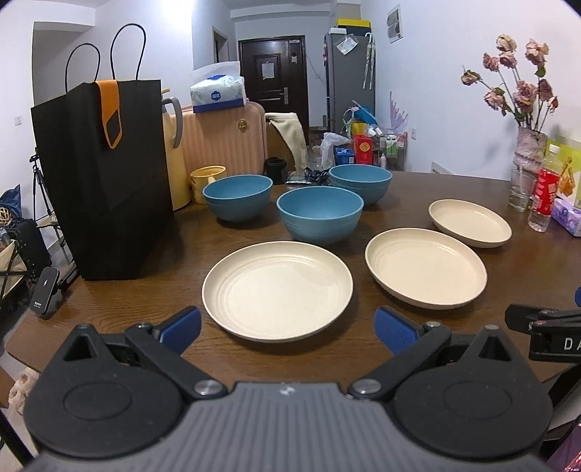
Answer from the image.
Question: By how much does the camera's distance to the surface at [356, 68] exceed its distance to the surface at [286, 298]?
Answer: Around 240.1 cm

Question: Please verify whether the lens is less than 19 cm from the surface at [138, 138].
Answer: Nope

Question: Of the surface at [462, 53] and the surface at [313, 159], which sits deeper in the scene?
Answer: The surface at [313, 159]

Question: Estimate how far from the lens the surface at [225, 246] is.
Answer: Around 50.3 cm

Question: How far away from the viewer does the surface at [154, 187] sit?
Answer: Around 51.6 cm

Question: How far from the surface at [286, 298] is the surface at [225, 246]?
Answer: Around 19.6 cm

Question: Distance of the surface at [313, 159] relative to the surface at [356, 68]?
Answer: Around 155.5 cm

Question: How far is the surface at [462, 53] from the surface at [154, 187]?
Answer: Around 167.2 cm

